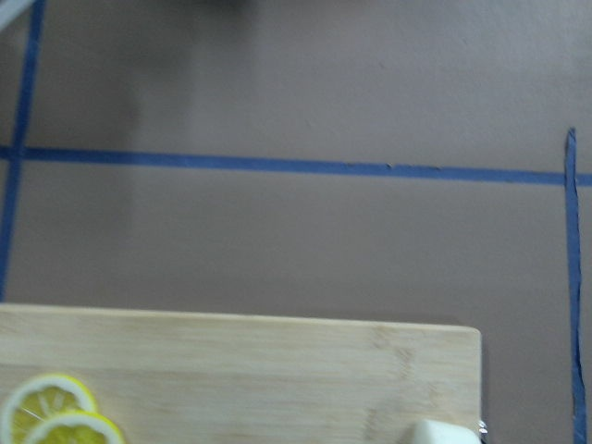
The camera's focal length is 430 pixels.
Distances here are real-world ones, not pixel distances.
<question>How far do you reckon the spot at (319, 375) is from the spot at (26, 169)?</question>
<answer>0.248 meters</answer>
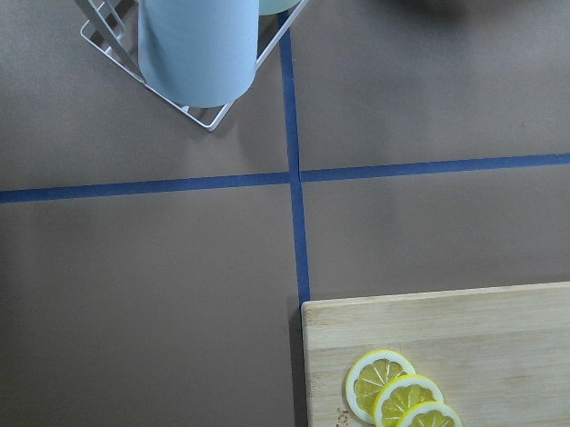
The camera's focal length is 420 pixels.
<question>How far do you reckon the spot at (274, 75) is from the spot at (301, 364)?</question>
<answer>0.247 meters</answer>
